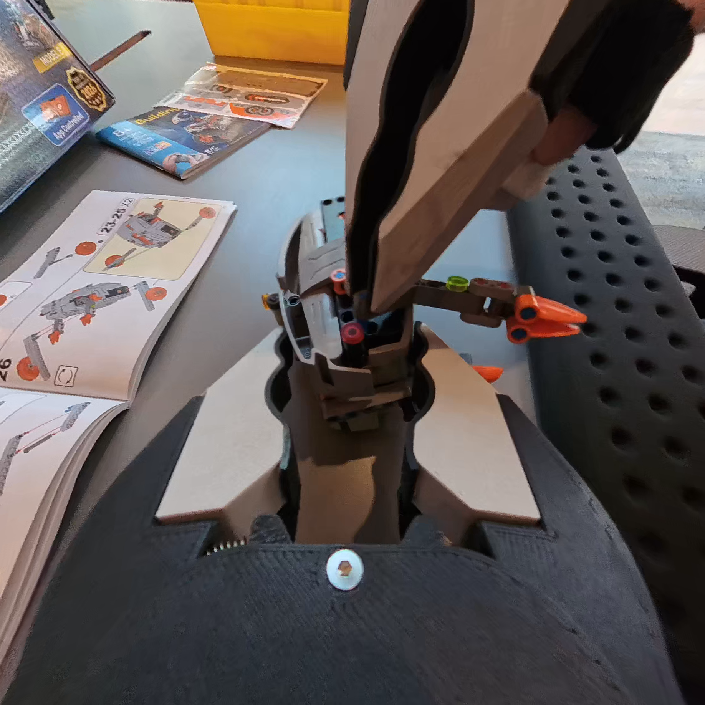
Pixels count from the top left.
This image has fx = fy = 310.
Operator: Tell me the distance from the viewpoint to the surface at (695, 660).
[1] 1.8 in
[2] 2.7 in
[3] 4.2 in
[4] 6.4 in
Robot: 3
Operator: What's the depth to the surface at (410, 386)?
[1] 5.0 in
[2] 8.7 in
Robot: 1
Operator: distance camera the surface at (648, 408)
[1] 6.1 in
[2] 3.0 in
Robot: 1
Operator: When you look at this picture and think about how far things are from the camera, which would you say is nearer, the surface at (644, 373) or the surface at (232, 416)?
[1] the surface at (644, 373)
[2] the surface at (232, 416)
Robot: 2
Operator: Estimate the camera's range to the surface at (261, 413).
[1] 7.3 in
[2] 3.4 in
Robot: 2
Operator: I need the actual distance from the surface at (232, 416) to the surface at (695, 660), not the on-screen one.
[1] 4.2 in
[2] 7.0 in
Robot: 2
